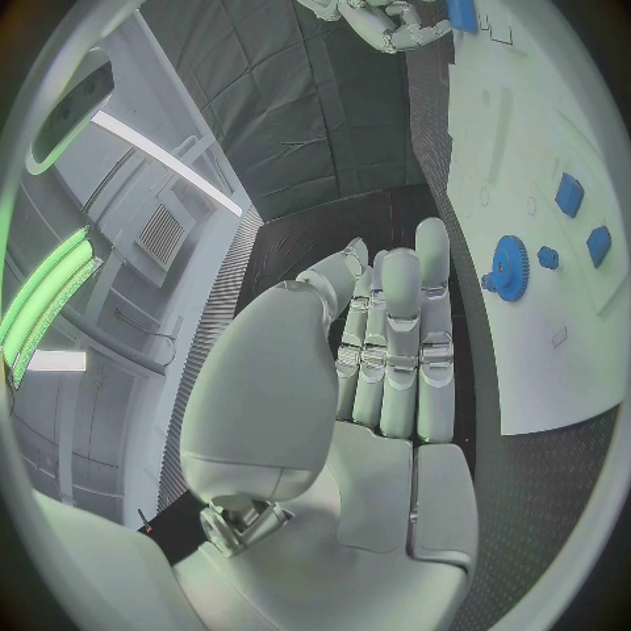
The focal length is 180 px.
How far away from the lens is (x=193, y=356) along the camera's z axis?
3.574 ft

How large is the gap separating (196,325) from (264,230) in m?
0.828

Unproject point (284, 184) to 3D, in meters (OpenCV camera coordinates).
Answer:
(-0.258, -0.790, 1.184)

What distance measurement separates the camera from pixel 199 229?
75.07 inches

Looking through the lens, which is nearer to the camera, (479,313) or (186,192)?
(479,313)

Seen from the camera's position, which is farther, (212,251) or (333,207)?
(212,251)

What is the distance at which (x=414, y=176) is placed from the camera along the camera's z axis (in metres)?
0.972

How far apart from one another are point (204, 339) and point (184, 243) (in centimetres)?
131.2

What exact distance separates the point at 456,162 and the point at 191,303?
1.824 meters

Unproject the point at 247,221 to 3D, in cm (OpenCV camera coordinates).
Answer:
(-69.9, -74.4, 157.4)

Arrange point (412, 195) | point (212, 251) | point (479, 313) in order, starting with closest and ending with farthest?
point (479, 313) < point (412, 195) < point (212, 251)

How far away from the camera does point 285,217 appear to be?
4.337 ft

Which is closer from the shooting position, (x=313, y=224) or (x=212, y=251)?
(x=313, y=224)

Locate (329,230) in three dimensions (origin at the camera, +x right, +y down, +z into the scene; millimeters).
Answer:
(66, -434, 1078)

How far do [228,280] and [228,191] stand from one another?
177.5cm

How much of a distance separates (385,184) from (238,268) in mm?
1199

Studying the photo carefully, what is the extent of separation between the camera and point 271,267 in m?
1.132

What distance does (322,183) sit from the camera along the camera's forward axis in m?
1.143

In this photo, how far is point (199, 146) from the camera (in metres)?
1.518

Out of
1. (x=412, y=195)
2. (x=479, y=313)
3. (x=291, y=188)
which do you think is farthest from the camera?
(x=291, y=188)

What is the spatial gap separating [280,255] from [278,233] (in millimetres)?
222

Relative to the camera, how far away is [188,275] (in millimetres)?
1587

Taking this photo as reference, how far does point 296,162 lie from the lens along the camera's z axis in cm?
105.6
